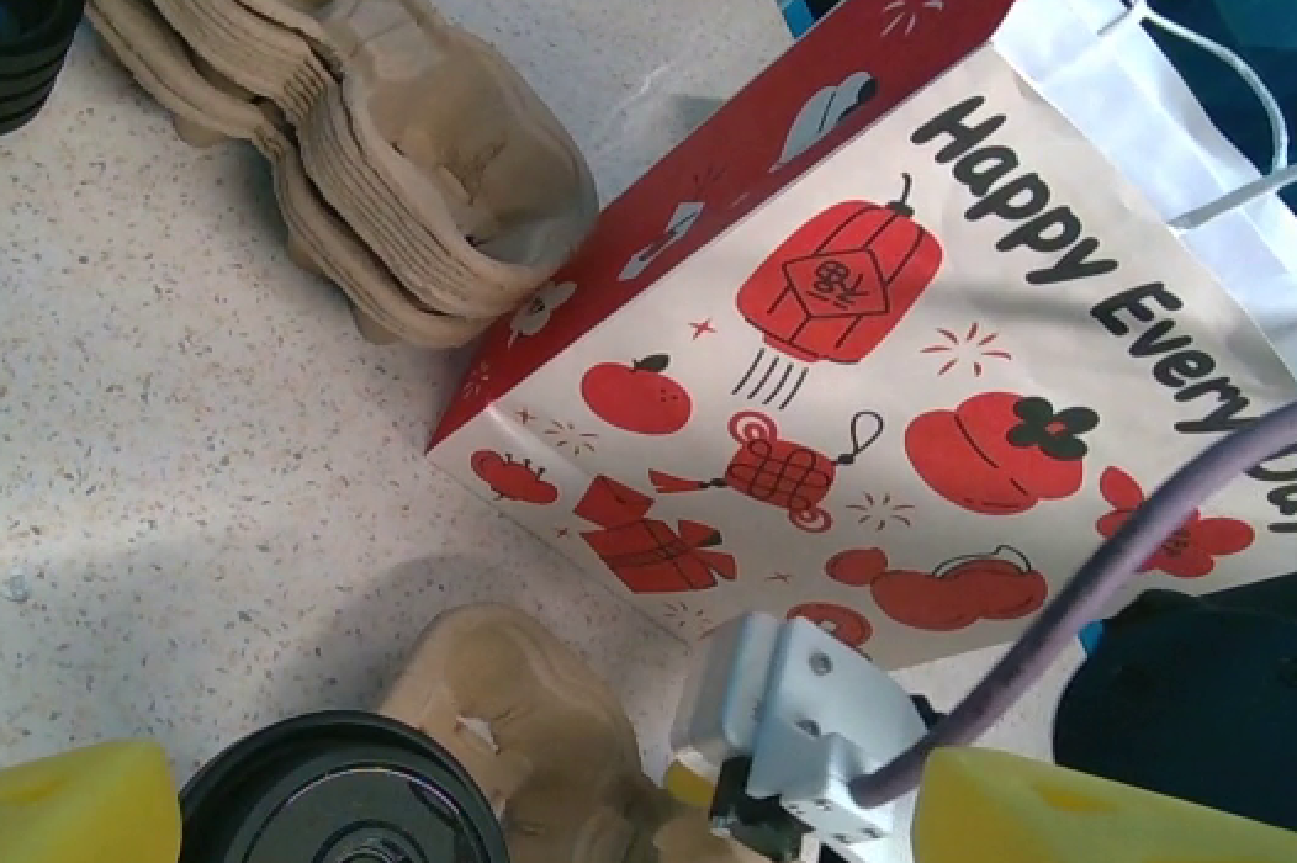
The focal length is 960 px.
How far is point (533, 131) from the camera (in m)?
0.390
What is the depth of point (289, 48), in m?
0.328
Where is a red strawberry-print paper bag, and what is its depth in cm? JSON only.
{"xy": [893, 336], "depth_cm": 28.1}
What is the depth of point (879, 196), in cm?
24.9
